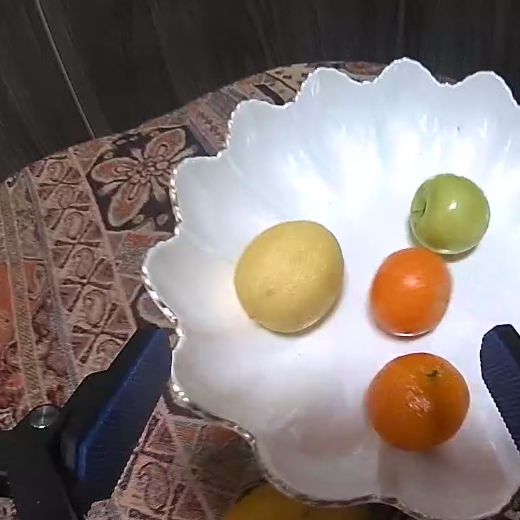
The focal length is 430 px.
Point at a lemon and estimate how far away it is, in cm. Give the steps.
Pixel: (289, 272)
Edges: (239, 302), (341, 251)
Span in the image = sqrt((341 - 239)^2 + (302 - 251)^2) = 114 px
Real span ≈ 5.7 cm
Depth = focal length * real span / span in the image = 430 * 5.7 / 114 = 21.5 cm
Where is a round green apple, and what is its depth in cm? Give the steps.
Pixel: (449, 218)
Edges: (409, 214), (489, 214)
Span in the image = 489 - 409 = 80 px
Real span ≈ 4.7 cm
Depth = focal length * real span / span in the image = 430 * 4.7 / 80 = 25.3 cm
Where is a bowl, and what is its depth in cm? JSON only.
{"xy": [340, 158], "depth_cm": 29.8}
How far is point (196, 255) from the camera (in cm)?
22.2
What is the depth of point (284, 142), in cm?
28.2
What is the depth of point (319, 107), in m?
0.291
